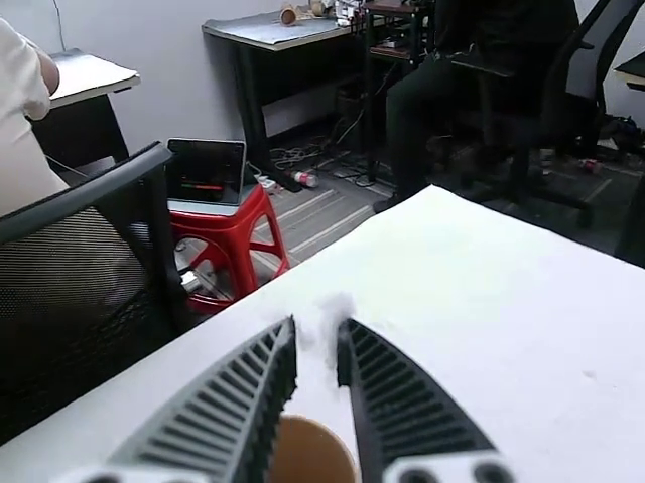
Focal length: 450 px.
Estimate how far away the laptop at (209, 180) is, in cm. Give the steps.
Actual span ≈ 22.6 cm
Edge pixels: (208, 214), (212, 140)
Span in the image = √((212 − 208)² + (214 − 140)²) = 74 px
Distance = focal length × actual span ÷ span in the image = 450 × 22.6 ÷ 74 = 137.4 cm
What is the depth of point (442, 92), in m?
1.66
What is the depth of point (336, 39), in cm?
237.1
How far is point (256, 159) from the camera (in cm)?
239.7
